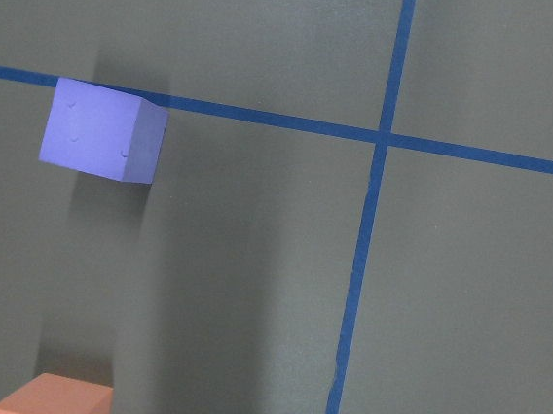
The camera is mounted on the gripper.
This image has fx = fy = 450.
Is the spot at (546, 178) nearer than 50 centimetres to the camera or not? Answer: Yes
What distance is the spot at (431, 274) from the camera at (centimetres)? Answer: 35.3 centimetres
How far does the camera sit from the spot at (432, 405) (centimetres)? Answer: 35.6 centimetres
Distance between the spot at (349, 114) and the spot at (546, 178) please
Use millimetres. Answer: 162 millimetres
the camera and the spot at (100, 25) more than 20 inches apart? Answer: No
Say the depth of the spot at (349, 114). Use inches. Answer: 14.0 inches
